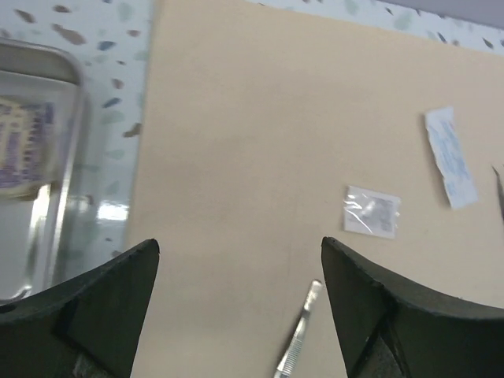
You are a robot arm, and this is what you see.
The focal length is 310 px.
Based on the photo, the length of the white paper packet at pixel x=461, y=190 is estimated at 5 in.
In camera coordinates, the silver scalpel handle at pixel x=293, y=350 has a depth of 11 in.
